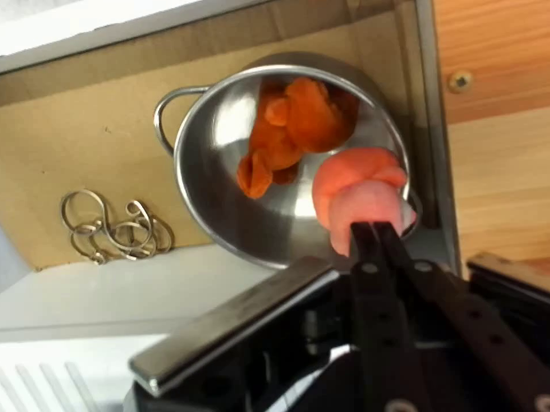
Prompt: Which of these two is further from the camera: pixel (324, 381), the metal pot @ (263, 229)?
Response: The metal pot @ (263, 229) is farther.

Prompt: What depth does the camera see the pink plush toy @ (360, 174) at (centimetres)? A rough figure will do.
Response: Roughly 18 centimetres.

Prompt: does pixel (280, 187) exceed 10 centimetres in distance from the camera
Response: Yes

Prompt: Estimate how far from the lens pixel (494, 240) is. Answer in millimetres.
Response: It's roughly 160 millimetres from the lens.

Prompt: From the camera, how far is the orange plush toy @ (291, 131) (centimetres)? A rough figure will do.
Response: The camera is 22 centimetres from the orange plush toy @ (291, 131).

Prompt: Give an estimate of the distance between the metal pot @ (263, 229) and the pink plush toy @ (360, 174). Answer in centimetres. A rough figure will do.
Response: Close to 9 centimetres.

